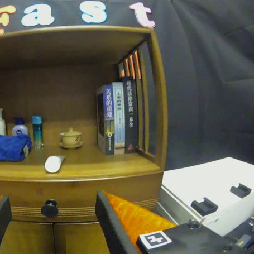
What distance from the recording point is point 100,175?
42.0cm

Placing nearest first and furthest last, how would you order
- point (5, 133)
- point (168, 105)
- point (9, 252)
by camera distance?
point (9, 252), point (5, 133), point (168, 105)

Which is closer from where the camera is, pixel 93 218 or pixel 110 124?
pixel 93 218

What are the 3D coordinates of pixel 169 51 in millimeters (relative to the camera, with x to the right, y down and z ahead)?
(380, -632, 1282)

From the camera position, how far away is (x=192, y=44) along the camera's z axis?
136.6 centimetres

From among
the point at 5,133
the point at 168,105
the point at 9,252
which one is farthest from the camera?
the point at 168,105

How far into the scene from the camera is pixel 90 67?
758 millimetres

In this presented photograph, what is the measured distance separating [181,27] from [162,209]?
1524mm

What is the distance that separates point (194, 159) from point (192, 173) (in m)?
0.720

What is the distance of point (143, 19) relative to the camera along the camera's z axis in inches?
46.93

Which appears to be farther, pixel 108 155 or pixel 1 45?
pixel 108 155

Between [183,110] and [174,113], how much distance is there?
89 millimetres

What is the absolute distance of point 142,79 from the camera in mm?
559

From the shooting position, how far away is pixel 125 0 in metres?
1.146

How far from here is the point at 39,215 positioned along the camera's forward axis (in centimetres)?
36.6

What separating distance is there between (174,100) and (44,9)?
1202 mm

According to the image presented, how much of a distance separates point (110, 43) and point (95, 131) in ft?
1.397

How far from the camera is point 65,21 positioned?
1028 millimetres

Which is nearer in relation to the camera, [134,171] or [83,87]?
[134,171]

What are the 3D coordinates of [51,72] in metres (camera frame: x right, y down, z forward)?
(-0.312, -0.275, 0.706)

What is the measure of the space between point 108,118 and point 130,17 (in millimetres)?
1070

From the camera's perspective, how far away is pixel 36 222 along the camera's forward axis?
0.369 m

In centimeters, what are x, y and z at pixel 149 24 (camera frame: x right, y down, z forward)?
(26.6, -87.6, 121.0)
